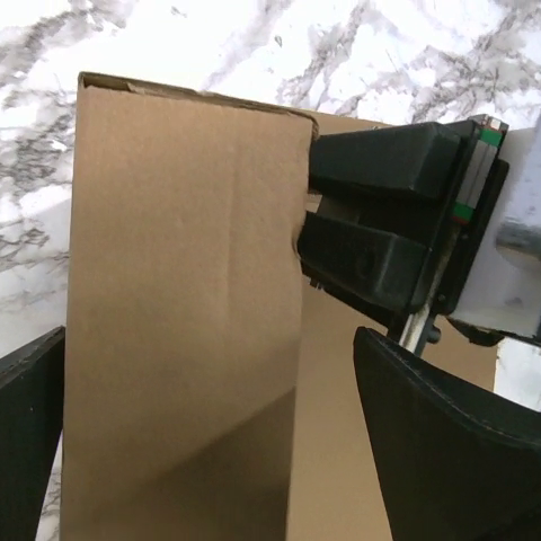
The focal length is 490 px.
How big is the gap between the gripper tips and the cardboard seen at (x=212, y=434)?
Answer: roughly 3.0 cm
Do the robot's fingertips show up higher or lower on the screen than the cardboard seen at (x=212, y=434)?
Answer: higher
